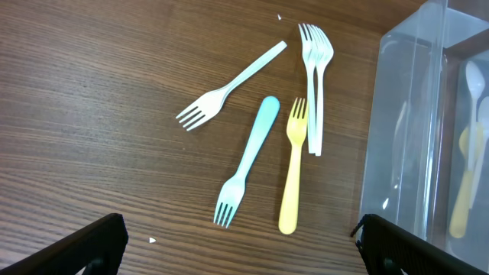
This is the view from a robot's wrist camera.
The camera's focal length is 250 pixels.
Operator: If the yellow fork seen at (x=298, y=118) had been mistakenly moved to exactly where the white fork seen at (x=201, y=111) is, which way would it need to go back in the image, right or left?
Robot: Right
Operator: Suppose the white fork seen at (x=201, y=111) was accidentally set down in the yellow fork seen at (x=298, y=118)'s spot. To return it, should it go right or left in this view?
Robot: Left
